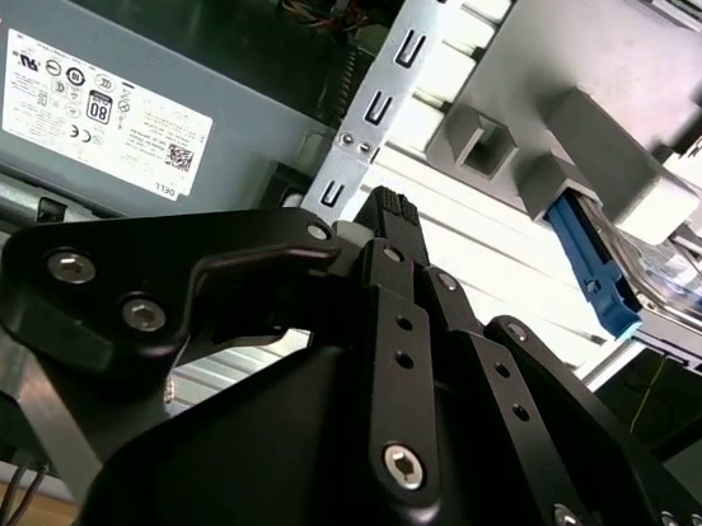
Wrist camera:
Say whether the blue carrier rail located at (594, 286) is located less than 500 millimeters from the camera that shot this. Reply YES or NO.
YES
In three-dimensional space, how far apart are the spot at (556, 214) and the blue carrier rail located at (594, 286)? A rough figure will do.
77 millimeters
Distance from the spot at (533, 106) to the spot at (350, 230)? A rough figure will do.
253 millimeters
